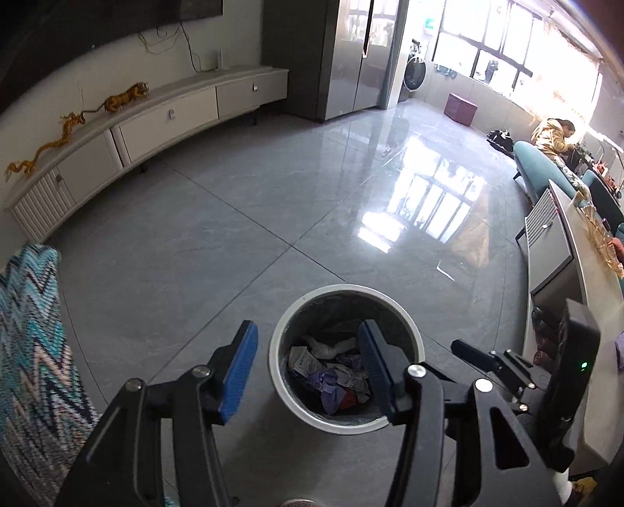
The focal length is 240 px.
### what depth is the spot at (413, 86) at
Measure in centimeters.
207.5 cm

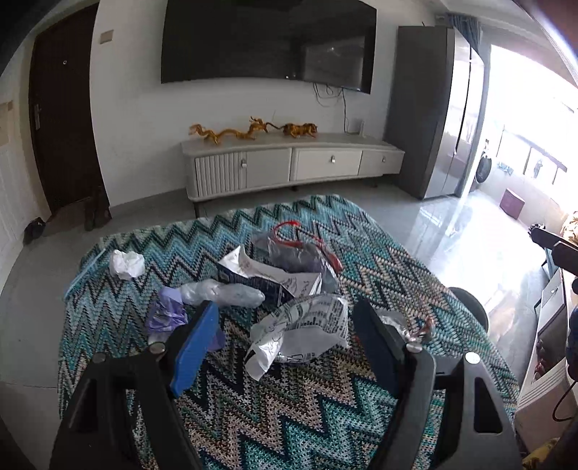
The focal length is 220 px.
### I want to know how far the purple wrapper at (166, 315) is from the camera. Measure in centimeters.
20.0 cm

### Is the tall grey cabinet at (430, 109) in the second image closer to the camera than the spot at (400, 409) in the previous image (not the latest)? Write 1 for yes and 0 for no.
0

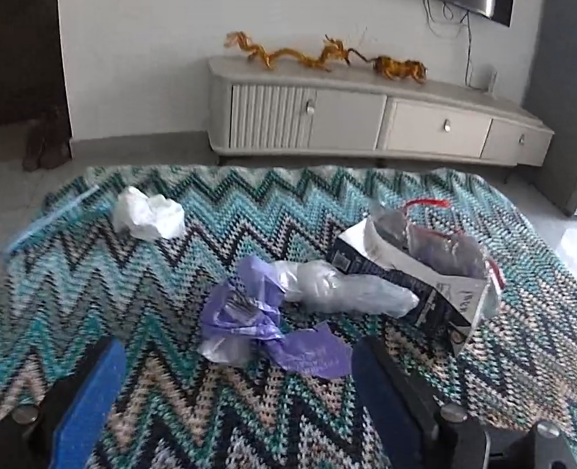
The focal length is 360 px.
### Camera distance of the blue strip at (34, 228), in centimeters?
27.0 cm

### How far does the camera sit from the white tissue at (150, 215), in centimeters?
28.4 cm

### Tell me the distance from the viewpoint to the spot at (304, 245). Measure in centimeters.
32.2 cm

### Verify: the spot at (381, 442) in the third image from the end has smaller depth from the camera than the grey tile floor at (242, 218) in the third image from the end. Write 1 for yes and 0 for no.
1

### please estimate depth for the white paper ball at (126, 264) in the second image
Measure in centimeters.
26.7 cm

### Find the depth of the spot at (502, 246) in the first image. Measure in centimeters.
92.9 cm

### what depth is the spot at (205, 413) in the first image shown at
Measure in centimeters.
6.7 cm

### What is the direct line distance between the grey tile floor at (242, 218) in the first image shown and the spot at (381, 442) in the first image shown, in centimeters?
84.7 cm

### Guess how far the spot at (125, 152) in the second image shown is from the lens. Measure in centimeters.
102.5 cm

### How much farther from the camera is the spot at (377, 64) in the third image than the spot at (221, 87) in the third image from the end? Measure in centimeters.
37.3 cm

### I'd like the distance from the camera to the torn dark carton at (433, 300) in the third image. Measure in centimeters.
24.9 cm

